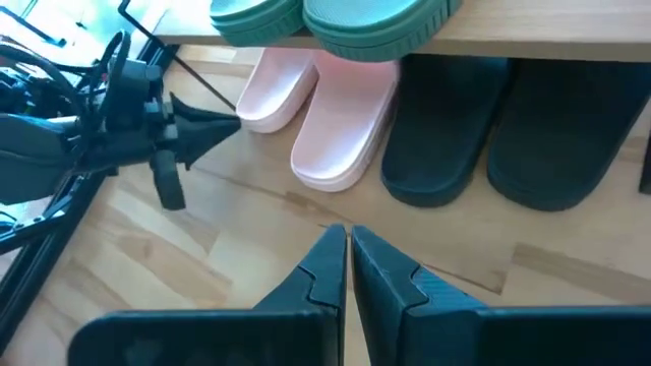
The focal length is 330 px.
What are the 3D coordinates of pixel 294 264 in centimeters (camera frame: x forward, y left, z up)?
(32.8, 2.9, -8.0)

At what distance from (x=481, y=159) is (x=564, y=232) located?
0.272ft

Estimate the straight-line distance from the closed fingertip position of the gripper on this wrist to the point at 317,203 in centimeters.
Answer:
23.4

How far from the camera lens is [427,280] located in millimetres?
68

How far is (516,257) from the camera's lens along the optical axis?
9.86 inches

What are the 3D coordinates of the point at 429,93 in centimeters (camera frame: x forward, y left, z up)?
(29.8, -9.5, 8.3)

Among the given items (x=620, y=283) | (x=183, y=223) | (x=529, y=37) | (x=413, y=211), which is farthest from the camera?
(x=183, y=223)

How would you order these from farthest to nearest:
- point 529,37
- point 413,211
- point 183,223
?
point 183,223, point 413,211, point 529,37

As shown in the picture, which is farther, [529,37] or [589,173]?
[589,173]

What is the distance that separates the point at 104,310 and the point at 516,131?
0.504 m

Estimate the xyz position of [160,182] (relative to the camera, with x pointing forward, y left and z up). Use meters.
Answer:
(0.294, 0.147, 0.002)

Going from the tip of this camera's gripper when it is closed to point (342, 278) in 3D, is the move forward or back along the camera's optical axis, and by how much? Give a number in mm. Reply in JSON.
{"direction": "back", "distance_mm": 40}

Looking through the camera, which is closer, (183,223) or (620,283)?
(620,283)

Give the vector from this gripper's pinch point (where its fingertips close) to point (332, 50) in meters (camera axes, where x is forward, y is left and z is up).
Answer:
(0.078, 0.006, 0.095)

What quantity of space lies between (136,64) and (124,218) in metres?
0.251

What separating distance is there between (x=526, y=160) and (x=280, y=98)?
0.265m

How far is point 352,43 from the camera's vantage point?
0.174 meters

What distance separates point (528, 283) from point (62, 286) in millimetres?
586

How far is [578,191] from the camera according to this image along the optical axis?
228mm

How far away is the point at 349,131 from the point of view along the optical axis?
326 mm

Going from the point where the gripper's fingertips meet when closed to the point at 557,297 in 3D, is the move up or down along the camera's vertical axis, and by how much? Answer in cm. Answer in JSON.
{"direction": "down", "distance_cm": 6.1}

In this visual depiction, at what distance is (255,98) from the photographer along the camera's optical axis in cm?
41.5

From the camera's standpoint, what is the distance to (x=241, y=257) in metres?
0.358

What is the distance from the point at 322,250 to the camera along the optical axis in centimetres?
8.2

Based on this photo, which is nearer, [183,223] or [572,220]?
[572,220]

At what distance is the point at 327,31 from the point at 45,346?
552 mm

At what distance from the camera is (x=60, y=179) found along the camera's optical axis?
0.264 m
